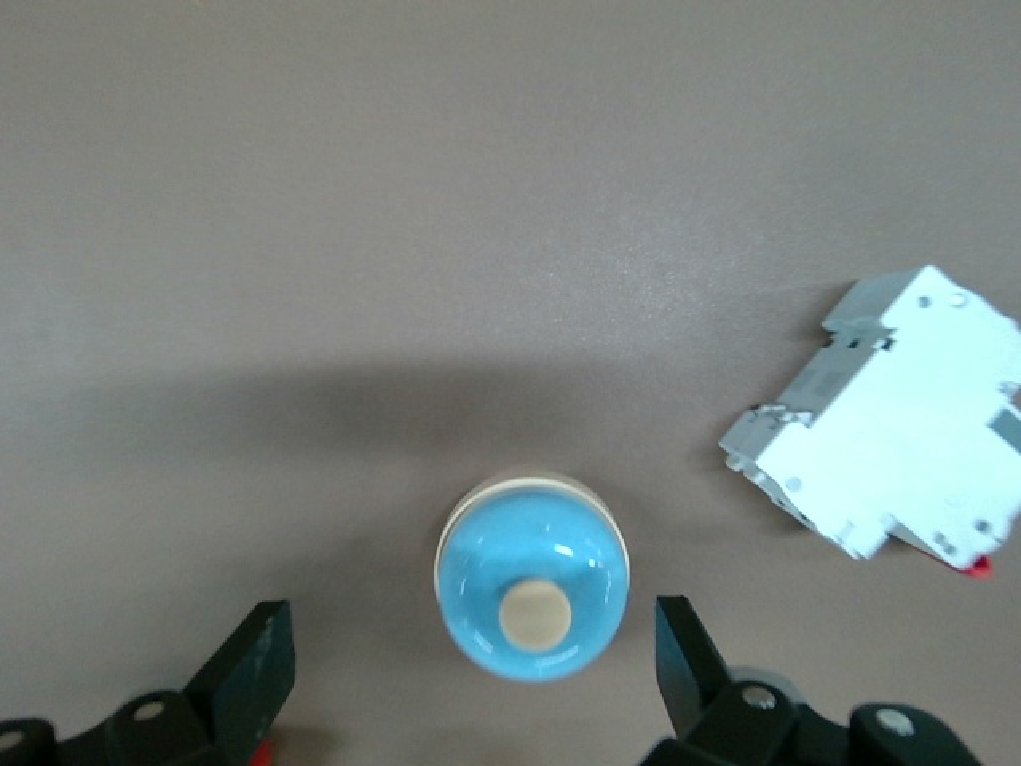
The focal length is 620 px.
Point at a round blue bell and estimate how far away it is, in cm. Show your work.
Pixel: (530, 599)
Edge pixels: (532, 474), (532, 680)
Span in pixels = 680 - 474 = 206 px
Physical span ≈ 6.1 cm
Distance = focal length * physical span / span in pixels = 620 * 6.1 / 206 = 18.4 cm
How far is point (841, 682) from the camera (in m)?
0.210
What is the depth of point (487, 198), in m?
0.201
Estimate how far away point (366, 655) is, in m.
0.213
